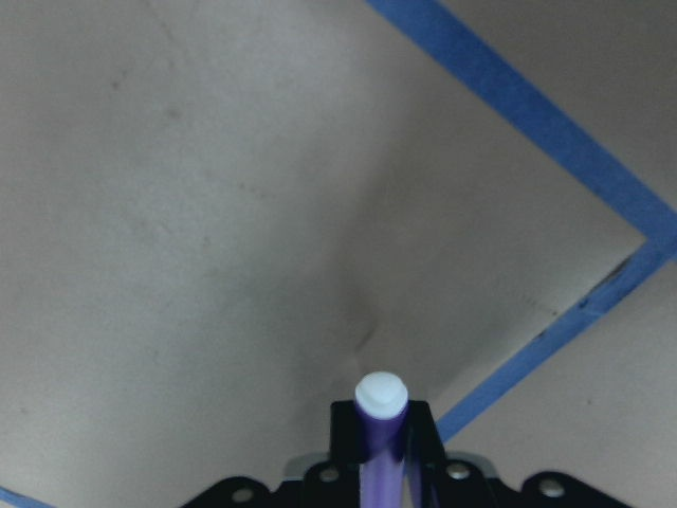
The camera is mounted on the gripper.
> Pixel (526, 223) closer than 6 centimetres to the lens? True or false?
False.
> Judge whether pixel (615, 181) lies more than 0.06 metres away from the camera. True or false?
True.
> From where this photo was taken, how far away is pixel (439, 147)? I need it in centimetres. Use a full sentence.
The estimated depth of pixel (439, 147) from the camera is 13.0 centimetres.
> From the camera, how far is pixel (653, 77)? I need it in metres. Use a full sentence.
The camera is separated from pixel (653, 77) by 0.120 metres.
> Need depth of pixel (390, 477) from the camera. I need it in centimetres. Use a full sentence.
Pixel (390, 477) sits 15.0 centimetres from the camera.
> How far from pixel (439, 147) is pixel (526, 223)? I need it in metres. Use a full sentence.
The real-world distance between pixel (526, 223) and pixel (439, 147) is approximately 0.035 metres.
